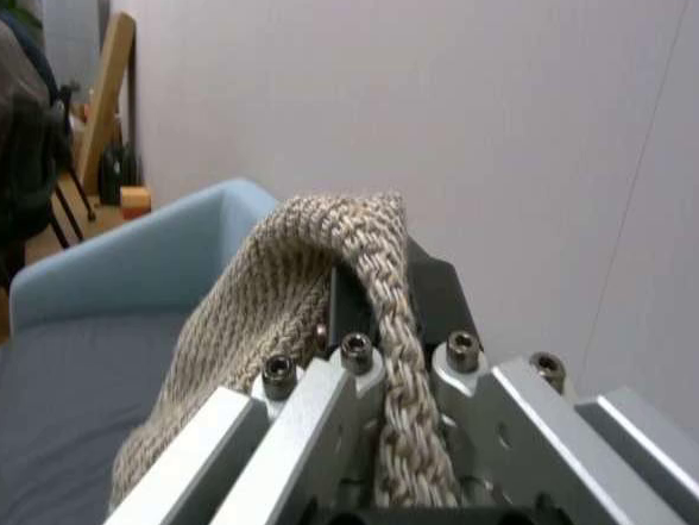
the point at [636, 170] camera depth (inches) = 19.5
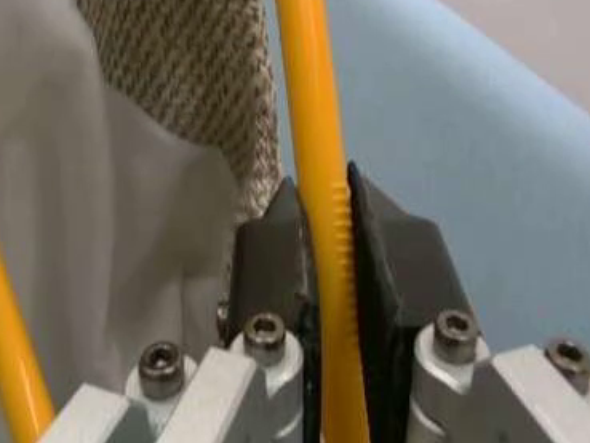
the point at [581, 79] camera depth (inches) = 23.4
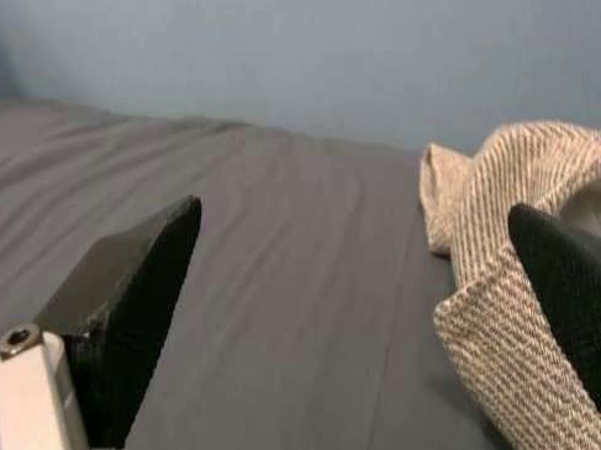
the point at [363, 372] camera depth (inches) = 12.6
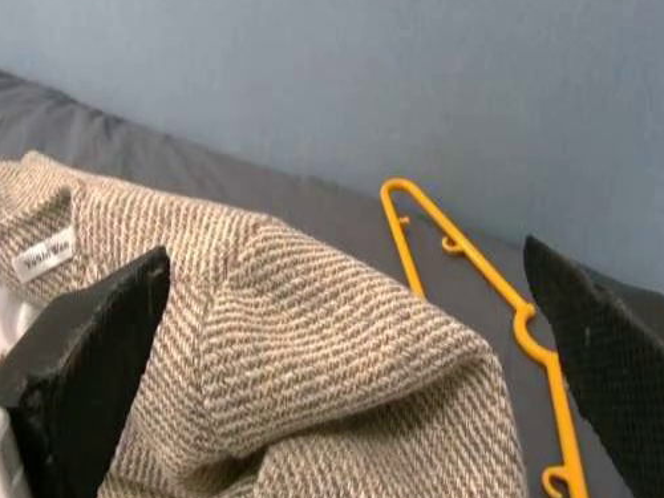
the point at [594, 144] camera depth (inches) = 18.5
